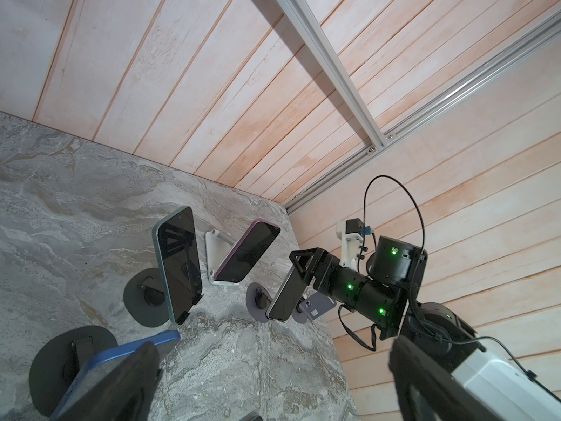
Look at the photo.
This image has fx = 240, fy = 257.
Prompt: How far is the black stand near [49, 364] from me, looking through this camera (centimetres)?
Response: Roughly 24.4 cm from the viewpoint.

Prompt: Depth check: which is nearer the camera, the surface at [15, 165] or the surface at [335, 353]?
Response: Should be the surface at [15, 165].

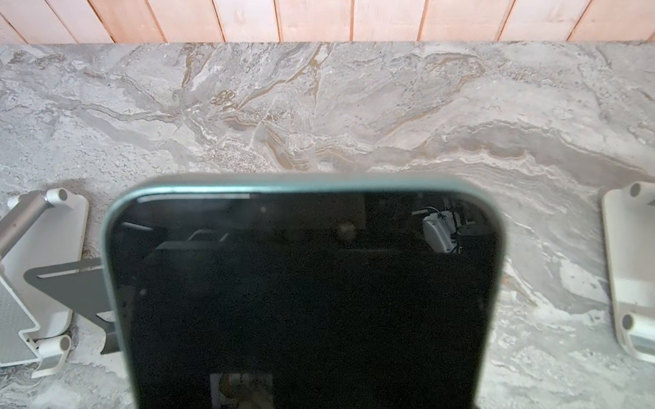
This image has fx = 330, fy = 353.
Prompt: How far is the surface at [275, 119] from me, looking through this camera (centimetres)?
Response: Roughly 30.9 cm from the viewpoint.

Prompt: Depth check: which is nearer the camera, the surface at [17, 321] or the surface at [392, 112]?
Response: Should be the surface at [17, 321].

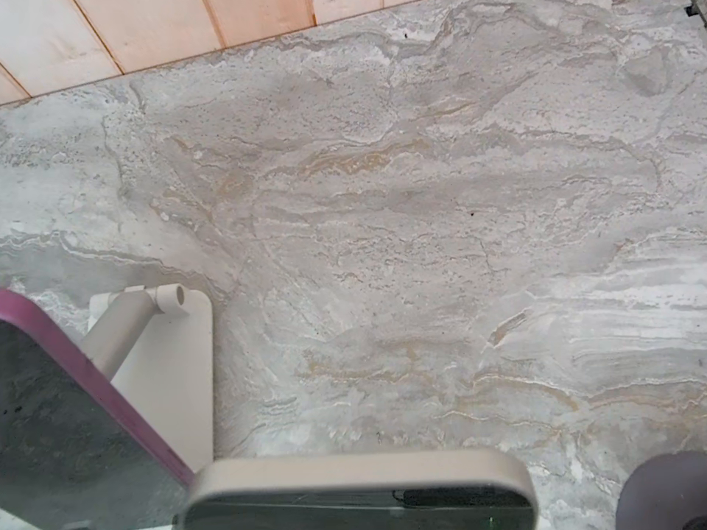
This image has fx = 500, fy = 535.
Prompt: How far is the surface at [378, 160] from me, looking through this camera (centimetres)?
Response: Roughly 29.8 cm from the viewpoint.

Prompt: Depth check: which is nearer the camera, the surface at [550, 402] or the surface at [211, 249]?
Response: Should be the surface at [550, 402].

